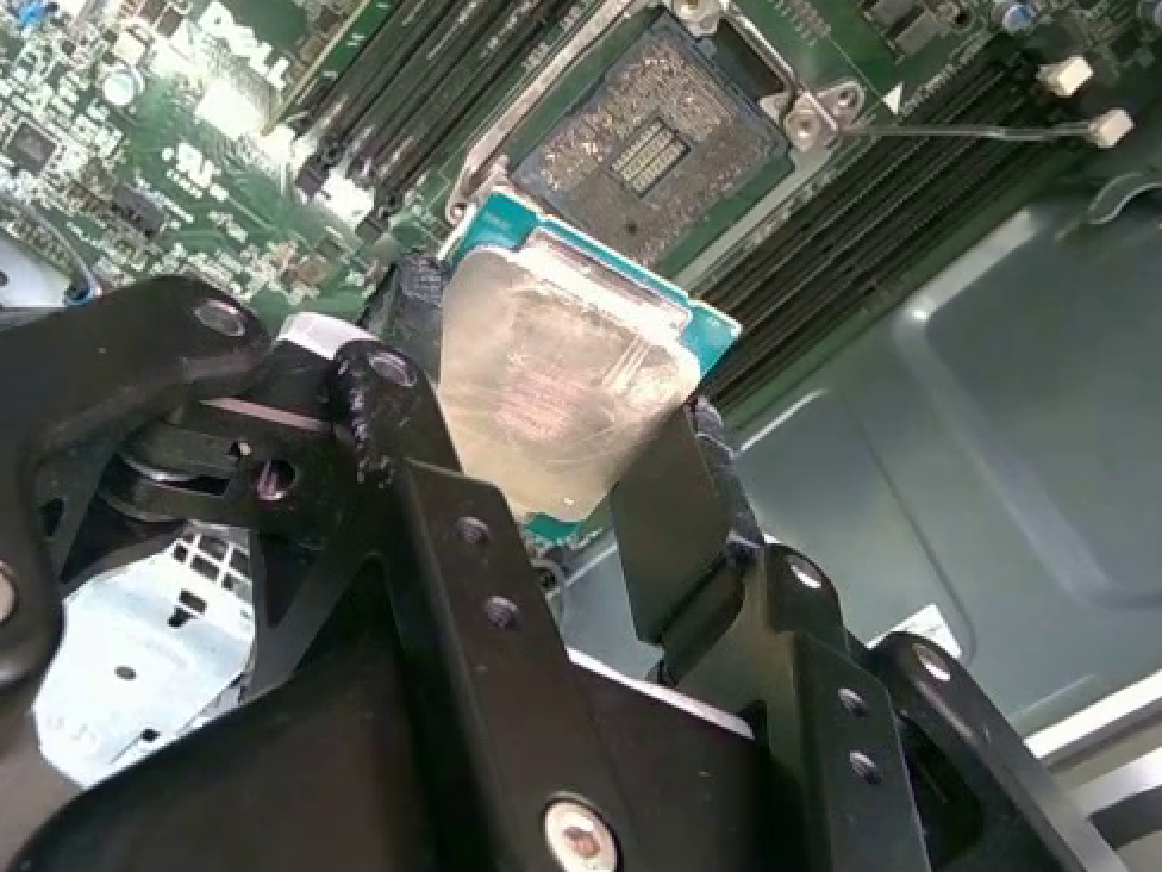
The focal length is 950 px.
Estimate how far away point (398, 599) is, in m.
0.082
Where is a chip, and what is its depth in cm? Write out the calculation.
Position in the image: (665, 141)
Endpoints: (589, 96), (706, 214)
Size in pixels = sqrt((706 - 589)^2 + (214 - 96)^2) = 166 px
True size: about 4.8 cm
Distance from the camera = focal length * true size / size in pixels = 950 * 4.8 / 166 = 27.5 cm
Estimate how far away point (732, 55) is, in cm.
24.5
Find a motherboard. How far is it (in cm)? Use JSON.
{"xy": [258, 82], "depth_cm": 25.3}
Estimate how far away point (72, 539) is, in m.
0.093
